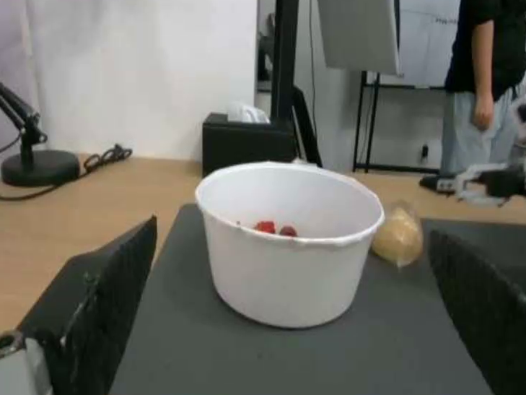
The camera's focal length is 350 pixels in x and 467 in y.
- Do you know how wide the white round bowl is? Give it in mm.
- 185 mm
